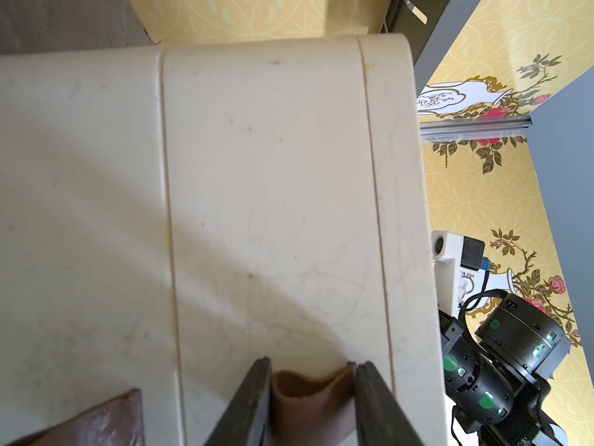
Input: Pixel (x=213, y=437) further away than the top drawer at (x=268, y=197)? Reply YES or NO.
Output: NO.
